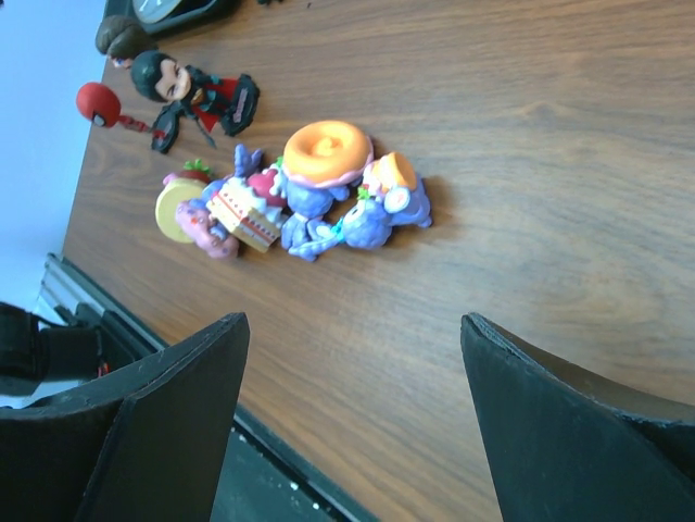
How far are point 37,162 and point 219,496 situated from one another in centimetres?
60.3

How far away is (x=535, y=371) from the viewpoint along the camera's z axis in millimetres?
89

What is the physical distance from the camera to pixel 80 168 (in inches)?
27.24

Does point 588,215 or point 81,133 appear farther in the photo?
point 81,133

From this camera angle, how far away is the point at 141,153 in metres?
0.53

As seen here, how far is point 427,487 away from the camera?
0.795 ft

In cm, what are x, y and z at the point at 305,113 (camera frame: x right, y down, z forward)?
(-4.1, -12.5, 34.5)

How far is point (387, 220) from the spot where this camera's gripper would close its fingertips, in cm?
11.0

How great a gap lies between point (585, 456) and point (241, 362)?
10.4 cm

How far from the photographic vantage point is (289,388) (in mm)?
321

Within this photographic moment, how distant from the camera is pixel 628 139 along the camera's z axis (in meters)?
0.20

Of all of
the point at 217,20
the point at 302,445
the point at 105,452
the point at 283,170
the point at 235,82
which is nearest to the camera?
the point at 105,452

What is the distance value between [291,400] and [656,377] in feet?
0.76

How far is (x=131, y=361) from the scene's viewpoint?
1.509 ft

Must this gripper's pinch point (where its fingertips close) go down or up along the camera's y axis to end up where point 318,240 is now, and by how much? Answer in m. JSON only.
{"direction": "up", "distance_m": 0.035}

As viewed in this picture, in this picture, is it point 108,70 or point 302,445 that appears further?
point 108,70

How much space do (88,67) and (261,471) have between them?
2.216 feet

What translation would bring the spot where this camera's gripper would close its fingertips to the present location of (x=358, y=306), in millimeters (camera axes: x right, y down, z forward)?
(3, 8, 139)

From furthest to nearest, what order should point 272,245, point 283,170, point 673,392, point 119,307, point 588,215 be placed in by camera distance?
point 119,307 → point 272,245 → point 283,170 → point 588,215 → point 673,392

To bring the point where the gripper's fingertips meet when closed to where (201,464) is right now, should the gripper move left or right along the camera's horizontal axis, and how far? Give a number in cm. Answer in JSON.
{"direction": "left", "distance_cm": 3.7}

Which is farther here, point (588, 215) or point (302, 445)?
point (302, 445)

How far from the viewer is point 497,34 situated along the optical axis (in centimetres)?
24.6

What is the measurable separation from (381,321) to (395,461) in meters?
0.09

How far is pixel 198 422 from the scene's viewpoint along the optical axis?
0.10 metres

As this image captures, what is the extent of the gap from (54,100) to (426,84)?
646mm

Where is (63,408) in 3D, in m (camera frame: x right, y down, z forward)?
(-0.045, 0.022, 0.065)

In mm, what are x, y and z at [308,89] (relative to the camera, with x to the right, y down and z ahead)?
(-38, -144, 345)
